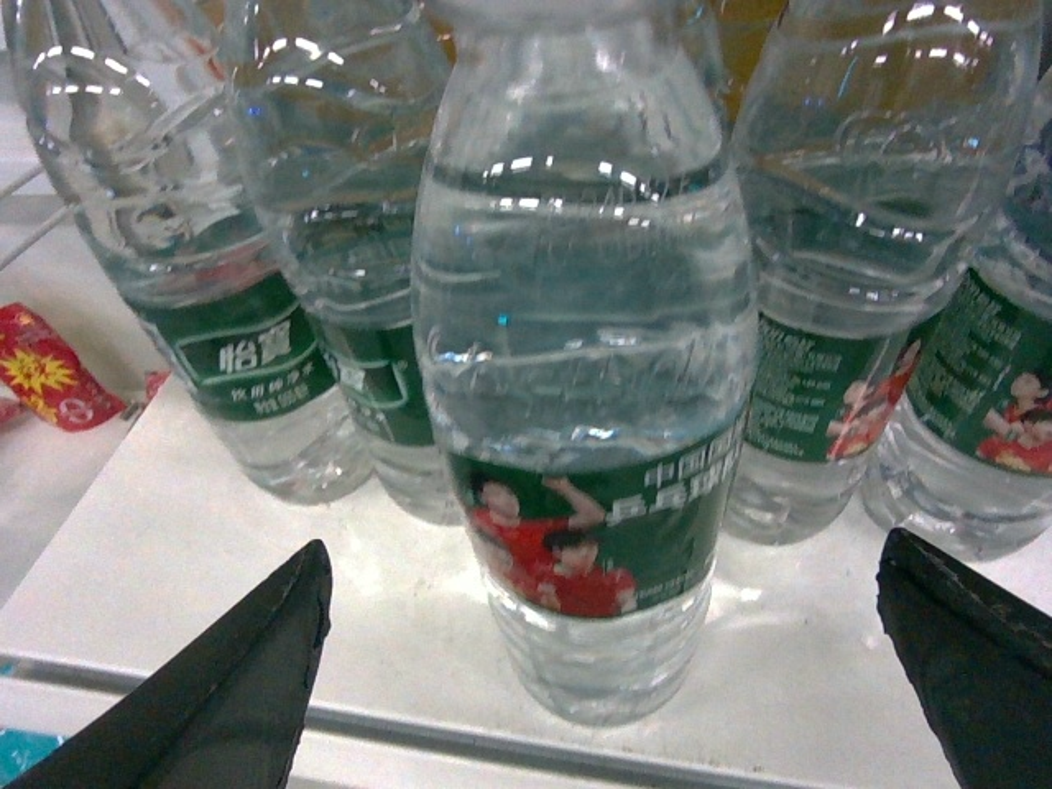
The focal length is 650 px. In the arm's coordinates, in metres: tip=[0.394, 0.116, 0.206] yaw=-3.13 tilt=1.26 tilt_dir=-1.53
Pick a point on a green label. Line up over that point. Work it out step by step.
Green label: at (594, 543)
Spot straight below the gripper: (608, 776)
Offset right in the picture ≈ 0.000 m
Offset up in the picture ≈ 0.009 m
Picture right, in the arm's axes = (cos(yaw), sin(yaw)) = (cos(-3.13), sin(-3.13)) = (-1.000, -0.012)
Picture up, in the arm's axes = (-sin(yaw), cos(yaw)) = (0.012, -1.000)
Move = offset right × picture right + offset up × picture up = 0.000 × (-1.000, -0.012) + 0.009 × (0.012, -1.000) = (0.000, -0.009) m
New position = tip + move = (0.394, 0.116) + (0.000, -0.009) = (0.394, 0.107) m
Distance to move = √(0.000² + (-0.009)²) = 0.009 m
Lined up before the move (within 0.02 m)? 0.009 < 0.02, so yes
